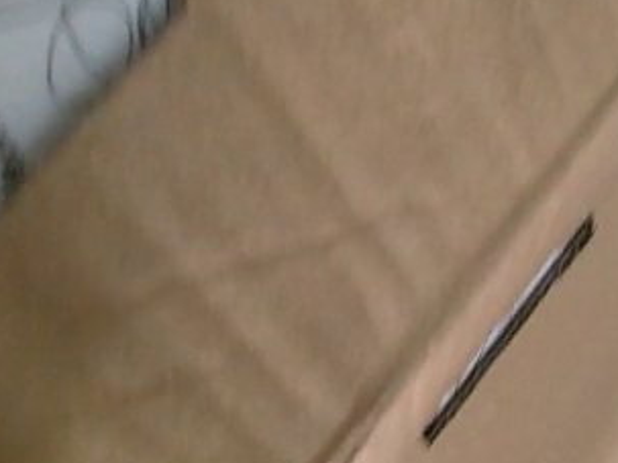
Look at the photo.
1. Estimate how far from the lens the box at (376, 231) is. In cm, please. No need to be exact. Leave out the unit.
10
2. Please tell me the depth of the spot at (268, 113) as seen from the camera. In cm, please. No need to be exact. Leave out the unit.
8
3. Need depth of the spot at (313, 194) from the camera. In cm, please. No need to be exact. Leave out the unit.
9
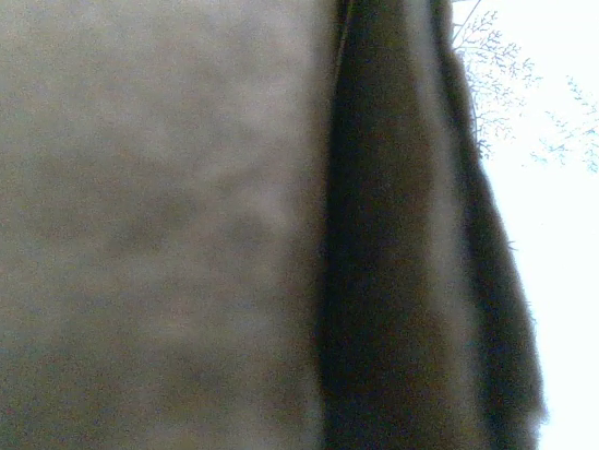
4. Estimate how far from the lens the tablecloth at (570, 170) is. In cm, please. No need to be exact. Leave out the unit.
15
5. Please tell me the depth of the spot at (324, 386) as seen from the camera. In cm, please. No need to be exact. Leave out the unit.
8
6. Need depth of the spot at (454, 110) from the camera. In cm, please. No need to be exact. Leave out the unit.
14
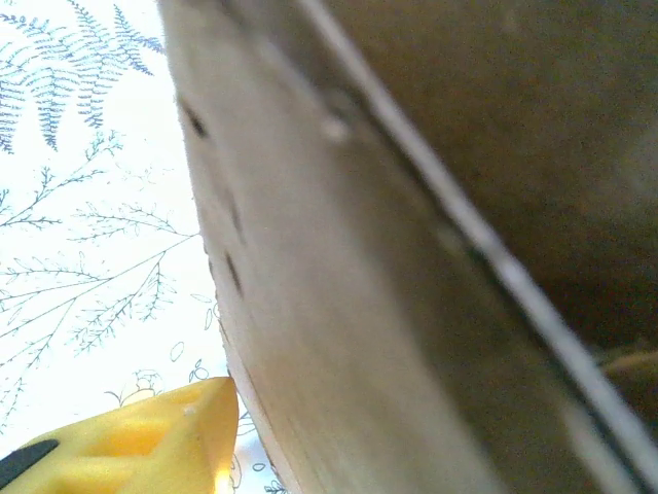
7. Estimate how far from the lens the spot at (159, 378) is. In cm, please. No need to be exact. Leave out the unit.
16
8. Please tell me the depth of the spot at (19, 87) as seen from the camera. In cm, please. No need to be exact. Leave out the unit.
20
9. Need depth of the spot at (75, 24) from the camera. In cm, please. No need to be exact. Leave out the unit.
23
